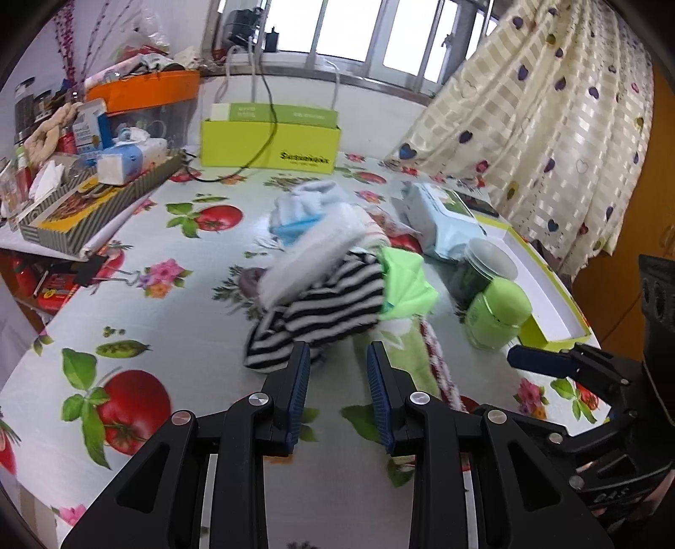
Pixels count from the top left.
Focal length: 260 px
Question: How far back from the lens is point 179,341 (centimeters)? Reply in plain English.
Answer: That's 17.5 cm.

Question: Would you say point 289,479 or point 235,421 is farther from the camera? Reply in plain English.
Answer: Point 289,479 is the farther one.

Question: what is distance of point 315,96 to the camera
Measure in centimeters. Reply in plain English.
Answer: About 52.6 cm.

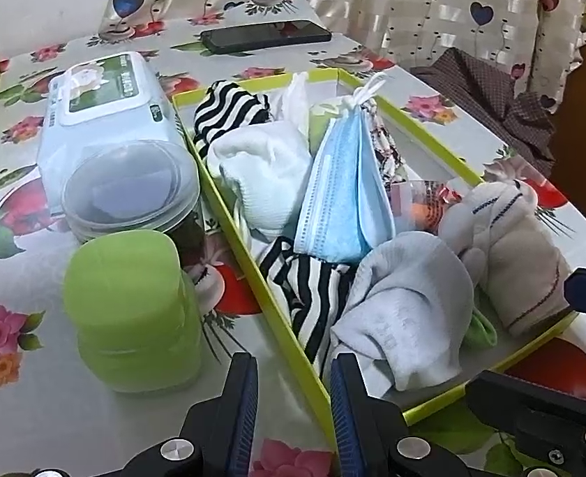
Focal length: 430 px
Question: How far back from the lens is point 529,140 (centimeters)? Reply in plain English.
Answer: That's 61.0 cm.

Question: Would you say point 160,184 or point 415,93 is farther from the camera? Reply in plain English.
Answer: Point 415,93 is the farther one.

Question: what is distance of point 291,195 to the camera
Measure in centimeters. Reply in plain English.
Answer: About 22.2 cm.

